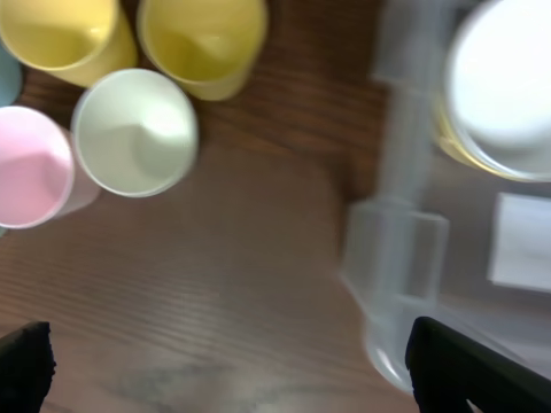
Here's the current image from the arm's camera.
Query: Give the along-axis distance from the fingertip plane to the yellow bowl near (67, 36).
[a] 0.23 m [b] 0.11 m
Result: [a] 0.23 m
Query: What up/down adjustment of the end effector, in its own frame, centers it on the yellow bowl near (67, 36)?
[a] 0.07 m up [b] 0.07 m down
Result: [a] 0.07 m up
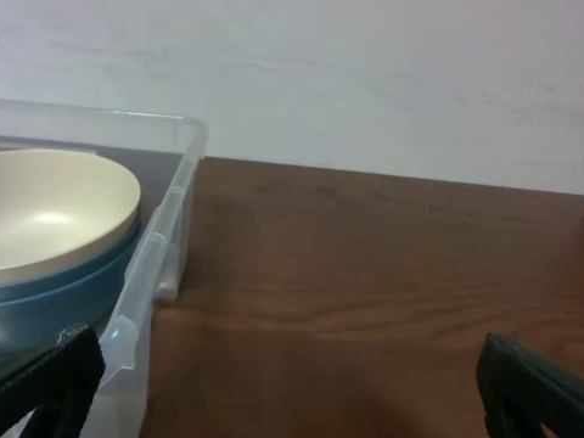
Query: Give the along-axis distance from the fingertip plane to the blue bowl near (1, 292).
[a] 0.06 m [b] 0.10 m
Result: [b] 0.10 m
